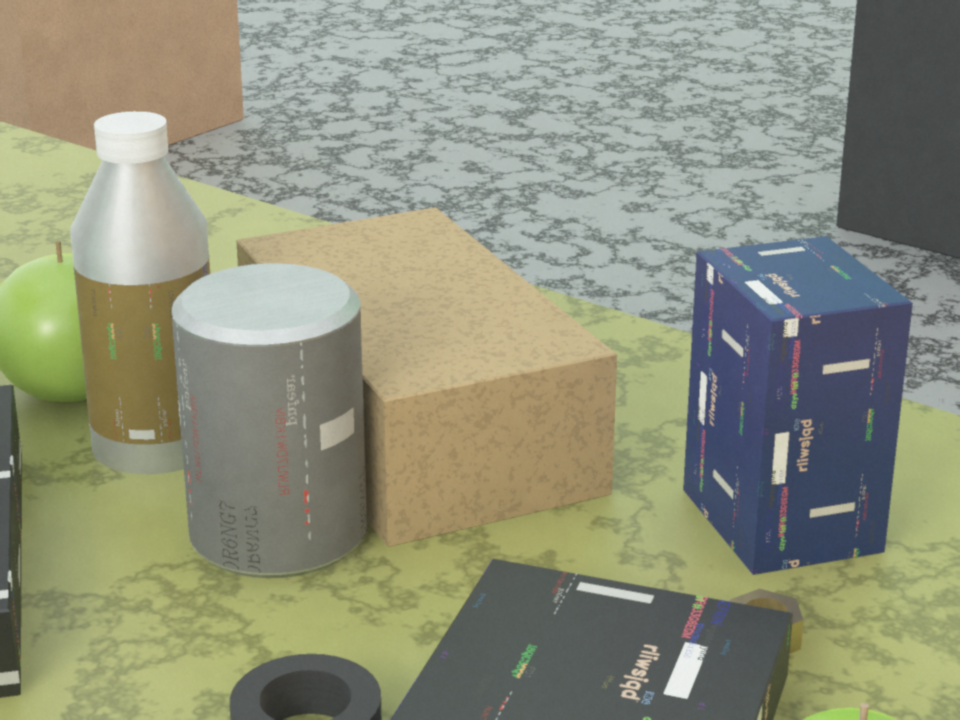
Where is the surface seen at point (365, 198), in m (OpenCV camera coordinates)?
(-0.201, -0.284, 3.244)

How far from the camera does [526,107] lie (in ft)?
12.191

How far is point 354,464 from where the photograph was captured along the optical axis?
0.742 metres

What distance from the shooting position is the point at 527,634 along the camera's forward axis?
657 mm

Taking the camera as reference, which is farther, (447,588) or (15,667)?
(447,588)

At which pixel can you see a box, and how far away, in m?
[460,376], 0.755 m

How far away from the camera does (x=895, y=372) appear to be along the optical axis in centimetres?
72.4

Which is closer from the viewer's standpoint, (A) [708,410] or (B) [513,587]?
(B) [513,587]

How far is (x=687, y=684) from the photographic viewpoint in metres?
0.630

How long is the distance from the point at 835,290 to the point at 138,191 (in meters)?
0.292

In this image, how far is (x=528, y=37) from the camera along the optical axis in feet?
13.721

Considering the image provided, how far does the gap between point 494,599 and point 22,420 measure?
29.8cm

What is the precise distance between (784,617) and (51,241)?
0.565 meters

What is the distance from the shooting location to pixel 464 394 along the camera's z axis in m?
0.751

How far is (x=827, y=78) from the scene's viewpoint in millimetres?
3899

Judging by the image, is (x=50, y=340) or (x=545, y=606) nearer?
(x=545, y=606)

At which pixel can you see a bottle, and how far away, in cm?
[134,292], 78.3 cm

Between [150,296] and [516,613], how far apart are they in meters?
0.226

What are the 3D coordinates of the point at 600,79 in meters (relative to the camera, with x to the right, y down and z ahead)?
(0.254, -0.592, 3.890)
